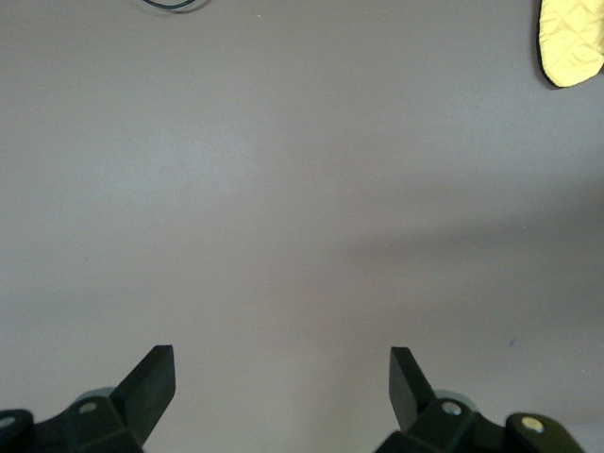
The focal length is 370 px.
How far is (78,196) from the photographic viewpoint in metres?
0.601

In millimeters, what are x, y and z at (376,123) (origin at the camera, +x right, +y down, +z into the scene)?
(112, -169, 575)

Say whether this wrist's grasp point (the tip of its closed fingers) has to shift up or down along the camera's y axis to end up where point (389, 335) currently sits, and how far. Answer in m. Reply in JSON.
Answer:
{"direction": "down", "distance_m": 0.119}

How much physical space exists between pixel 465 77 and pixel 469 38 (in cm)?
5.8

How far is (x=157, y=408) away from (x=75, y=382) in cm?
66.4

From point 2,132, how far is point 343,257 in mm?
588

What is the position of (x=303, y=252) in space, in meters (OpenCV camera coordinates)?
(-0.003, 0.036, 0.609)

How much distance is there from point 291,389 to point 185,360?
0.195 m

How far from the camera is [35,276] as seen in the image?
24.56 inches

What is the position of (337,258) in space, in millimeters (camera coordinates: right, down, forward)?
(54, 46, 611)

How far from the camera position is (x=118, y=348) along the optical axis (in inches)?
25.31

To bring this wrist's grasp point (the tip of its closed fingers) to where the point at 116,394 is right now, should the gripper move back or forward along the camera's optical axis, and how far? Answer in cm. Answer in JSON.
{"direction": "back", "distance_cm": 5.0}

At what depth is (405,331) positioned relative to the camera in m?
0.631

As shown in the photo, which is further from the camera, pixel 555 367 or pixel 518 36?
pixel 555 367

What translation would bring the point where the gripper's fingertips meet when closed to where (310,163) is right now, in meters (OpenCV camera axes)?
(0.018, -0.169, 0.422)

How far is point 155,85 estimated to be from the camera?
1.875 ft

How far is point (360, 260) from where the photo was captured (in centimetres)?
61.1

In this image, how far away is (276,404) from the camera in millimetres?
656

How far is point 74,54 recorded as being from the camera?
56.6 centimetres

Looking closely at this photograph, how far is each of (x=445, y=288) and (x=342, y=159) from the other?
0.280 metres

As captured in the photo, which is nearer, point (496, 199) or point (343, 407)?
point (496, 199)

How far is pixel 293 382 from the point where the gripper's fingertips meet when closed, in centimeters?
52.7

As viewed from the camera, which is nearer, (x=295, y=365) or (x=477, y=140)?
(x=477, y=140)

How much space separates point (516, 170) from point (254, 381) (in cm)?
57.0

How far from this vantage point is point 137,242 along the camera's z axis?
611 mm
